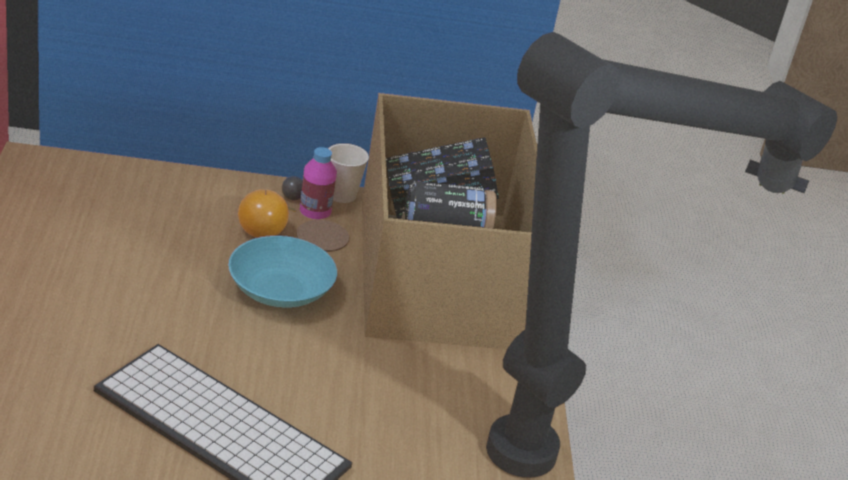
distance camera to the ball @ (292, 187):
233 cm.
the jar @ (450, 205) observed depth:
206 cm.
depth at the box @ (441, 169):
219 cm.
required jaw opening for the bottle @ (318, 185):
5 cm.
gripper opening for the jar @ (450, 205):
6 cm.
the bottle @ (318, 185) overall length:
13 cm.
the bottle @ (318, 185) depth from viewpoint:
229 cm.
